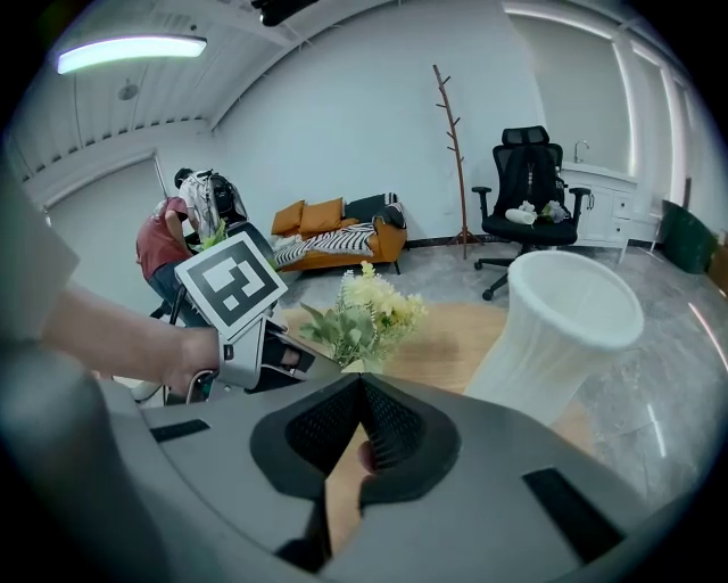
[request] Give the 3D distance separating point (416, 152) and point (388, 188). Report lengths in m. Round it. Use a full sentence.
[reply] The real-world distance between point (416, 152) and point (388, 188) is approximately 0.5 m.
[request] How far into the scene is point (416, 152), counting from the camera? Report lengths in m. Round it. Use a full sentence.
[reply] The camera is separated from point (416, 152) by 1.3 m.
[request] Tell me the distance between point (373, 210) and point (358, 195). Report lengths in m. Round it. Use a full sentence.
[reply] Going straight from point (373, 210) to point (358, 195) covers 0.3 m.
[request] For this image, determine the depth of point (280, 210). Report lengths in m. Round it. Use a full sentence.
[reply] Point (280, 210) lies at roughly 2.2 m from the camera.
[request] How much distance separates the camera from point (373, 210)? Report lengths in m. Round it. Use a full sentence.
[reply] Point (373, 210) has a depth from the camera of 1.7 m.
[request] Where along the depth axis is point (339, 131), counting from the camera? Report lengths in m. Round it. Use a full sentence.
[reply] In this image, the depth of point (339, 131) is roughly 1.4 m.
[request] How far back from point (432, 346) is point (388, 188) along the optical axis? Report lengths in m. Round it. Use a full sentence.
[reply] The range offset of point (388, 188) beyond point (432, 346) is 1.3 m.
